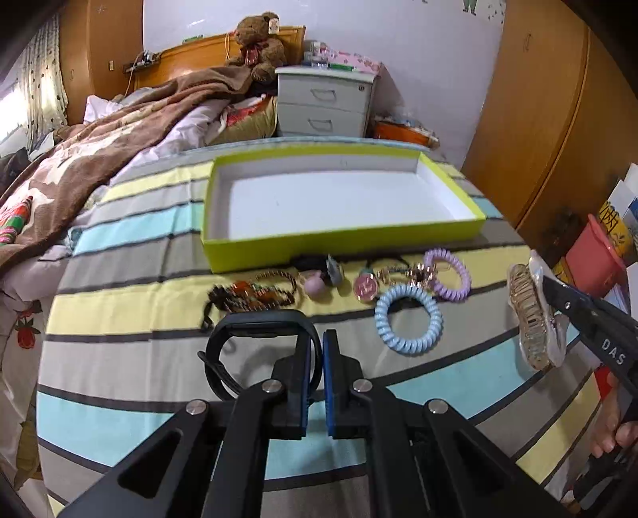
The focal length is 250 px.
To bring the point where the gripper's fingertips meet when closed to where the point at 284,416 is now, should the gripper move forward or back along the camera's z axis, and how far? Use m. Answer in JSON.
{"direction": "back", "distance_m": 0.066}

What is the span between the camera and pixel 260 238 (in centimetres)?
16.5

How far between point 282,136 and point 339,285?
40.84 inches

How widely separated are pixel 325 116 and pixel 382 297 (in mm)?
977

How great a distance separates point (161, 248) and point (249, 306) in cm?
11.5

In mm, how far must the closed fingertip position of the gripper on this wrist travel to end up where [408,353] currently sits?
73

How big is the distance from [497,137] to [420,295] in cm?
113.4

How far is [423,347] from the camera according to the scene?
154mm

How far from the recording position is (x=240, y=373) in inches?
5.52

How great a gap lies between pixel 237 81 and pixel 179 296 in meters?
1.123

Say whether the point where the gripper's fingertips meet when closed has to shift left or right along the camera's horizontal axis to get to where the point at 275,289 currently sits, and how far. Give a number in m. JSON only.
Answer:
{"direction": "left", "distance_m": 0.028}

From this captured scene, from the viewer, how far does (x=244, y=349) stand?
15.0 centimetres

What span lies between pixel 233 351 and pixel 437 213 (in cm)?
25.9

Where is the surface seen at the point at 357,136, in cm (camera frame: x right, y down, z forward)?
(17.7, -58.6, 91.5)

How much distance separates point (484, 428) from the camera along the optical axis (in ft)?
0.388

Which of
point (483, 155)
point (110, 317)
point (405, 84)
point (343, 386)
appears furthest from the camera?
point (405, 84)

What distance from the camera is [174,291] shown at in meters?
0.170

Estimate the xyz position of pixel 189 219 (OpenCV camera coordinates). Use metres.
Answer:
(-0.128, -0.056, 0.222)

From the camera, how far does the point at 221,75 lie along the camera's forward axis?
765mm

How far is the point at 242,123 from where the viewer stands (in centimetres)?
77.5

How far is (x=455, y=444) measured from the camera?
45 millimetres

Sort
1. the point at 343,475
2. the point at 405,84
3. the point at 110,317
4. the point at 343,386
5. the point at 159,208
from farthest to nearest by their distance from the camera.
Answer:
the point at 405,84 > the point at 159,208 > the point at 110,317 > the point at 343,475 > the point at 343,386

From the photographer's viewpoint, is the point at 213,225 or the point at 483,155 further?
the point at 483,155

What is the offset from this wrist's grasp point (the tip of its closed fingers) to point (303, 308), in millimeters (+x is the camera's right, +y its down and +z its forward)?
(-8, -11, 43)

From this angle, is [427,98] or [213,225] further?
[427,98]

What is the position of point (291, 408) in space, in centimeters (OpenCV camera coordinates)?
(-0.7, 4.1, 6.7)
